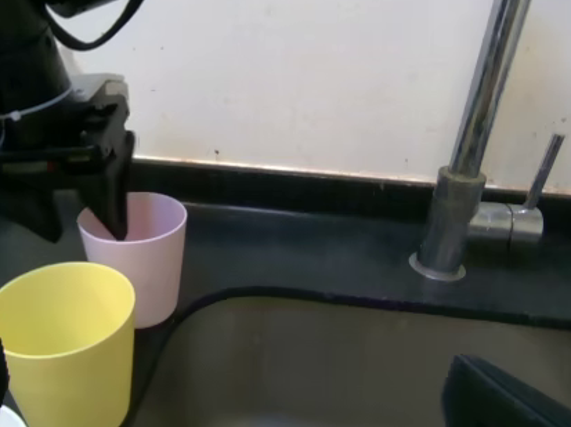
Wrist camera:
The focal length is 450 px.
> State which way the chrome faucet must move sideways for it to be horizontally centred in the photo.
left
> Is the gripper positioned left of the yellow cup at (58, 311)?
no
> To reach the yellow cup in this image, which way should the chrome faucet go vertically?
down
